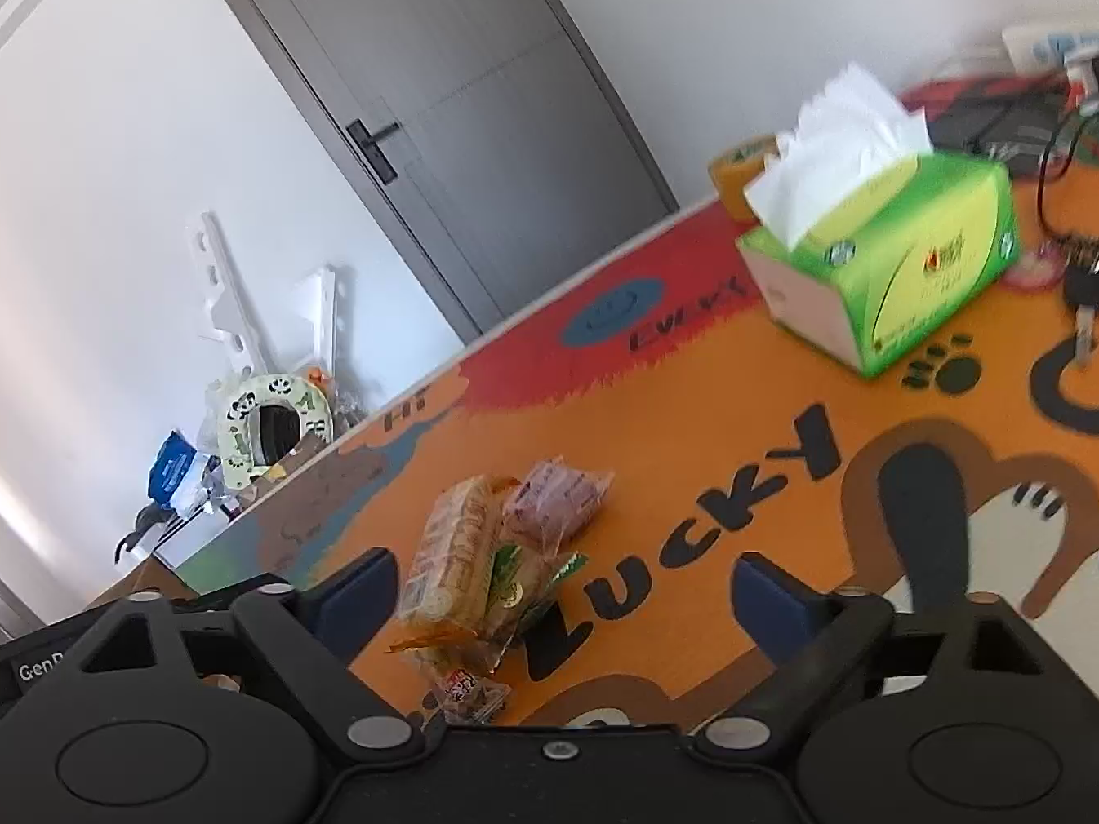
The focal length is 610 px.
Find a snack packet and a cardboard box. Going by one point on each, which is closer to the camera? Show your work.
Snack packet: at (553, 501), depth: about 28.7 cm
Cardboard box: at (890, 265), depth: about 23.6 cm
Depths: 23.6 < 28.7
Closer to the camera: cardboard box
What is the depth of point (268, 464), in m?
1.71
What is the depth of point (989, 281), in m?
0.26
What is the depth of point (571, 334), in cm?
49.0
